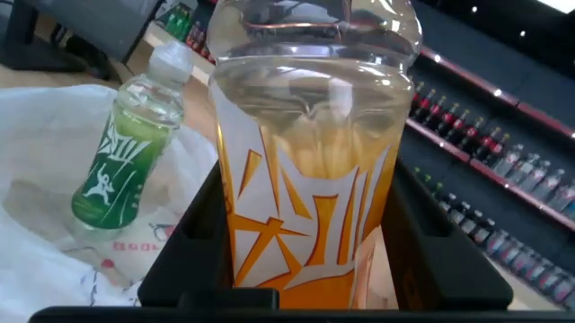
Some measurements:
Q: Let me know the depth of the green bottle located at column 129, row 153. Measure in metres. Use a full sentence.
A: The distance from the camera to the green bottle located at column 129, row 153 is 0.30 metres.
Q: Do you think point column 132, row 136 or the orange bottle located at column 310, row 179 is closer to the camera? Use a full sentence.
A: Comparing point column 132, row 136 and the orange bottle located at column 310, row 179, the smaller distance from the camera belongs to the orange bottle located at column 310, row 179.
Q: In this picture, how far from the camera is point column 480, row 239 in metres? Use a full sentence.
A: The distance between the lens and point column 480, row 239 is 1.67 metres.
